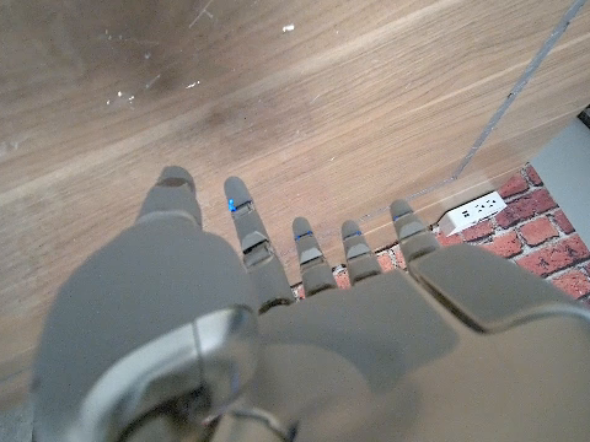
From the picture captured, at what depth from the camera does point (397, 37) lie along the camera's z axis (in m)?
0.221

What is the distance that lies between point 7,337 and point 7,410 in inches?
24.53

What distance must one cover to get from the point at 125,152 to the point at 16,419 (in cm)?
103.3

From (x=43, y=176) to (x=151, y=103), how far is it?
0.327ft

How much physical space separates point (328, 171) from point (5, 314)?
44.4 cm

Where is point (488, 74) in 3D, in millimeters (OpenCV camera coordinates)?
(210, -146, 304)

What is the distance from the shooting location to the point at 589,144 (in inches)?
57.11

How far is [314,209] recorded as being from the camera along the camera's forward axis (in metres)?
0.420

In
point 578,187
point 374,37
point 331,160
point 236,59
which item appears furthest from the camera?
point 578,187

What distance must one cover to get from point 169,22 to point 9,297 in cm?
35.7

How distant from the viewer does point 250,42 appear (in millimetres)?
180

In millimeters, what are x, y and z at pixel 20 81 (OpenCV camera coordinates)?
(-151, -70, 150)

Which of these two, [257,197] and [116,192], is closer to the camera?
[116,192]

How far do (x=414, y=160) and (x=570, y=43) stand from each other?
0.623ft

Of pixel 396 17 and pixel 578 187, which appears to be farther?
pixel 578 187

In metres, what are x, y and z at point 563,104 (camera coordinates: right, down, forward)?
(0.421, -0.167, 0.440)

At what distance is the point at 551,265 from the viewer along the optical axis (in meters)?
0.705

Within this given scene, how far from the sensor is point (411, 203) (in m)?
0.558

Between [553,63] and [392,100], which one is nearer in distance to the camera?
[392,100]

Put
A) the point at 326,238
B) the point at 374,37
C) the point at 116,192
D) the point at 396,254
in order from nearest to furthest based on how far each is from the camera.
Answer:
the point at 374,37
the point at 116,192
the point at 326,238
the point at 396,254

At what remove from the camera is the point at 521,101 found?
379 mm

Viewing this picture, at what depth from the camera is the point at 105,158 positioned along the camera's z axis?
210 mm

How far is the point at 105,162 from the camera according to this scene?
0.697 feet
